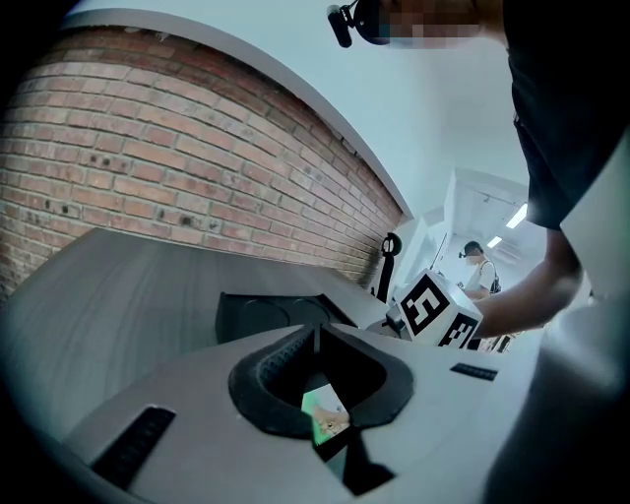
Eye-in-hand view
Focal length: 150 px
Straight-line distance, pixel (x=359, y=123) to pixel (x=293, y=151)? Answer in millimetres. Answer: roughly 308 mm
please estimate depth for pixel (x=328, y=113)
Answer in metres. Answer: roughly 0.459 m
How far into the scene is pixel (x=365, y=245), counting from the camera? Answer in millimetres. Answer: roughly 1129 mm
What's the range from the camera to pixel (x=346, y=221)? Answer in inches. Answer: roughly 35.0 in
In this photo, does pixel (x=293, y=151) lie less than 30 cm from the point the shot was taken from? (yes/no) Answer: no
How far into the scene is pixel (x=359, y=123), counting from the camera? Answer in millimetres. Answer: roughly 503 mm
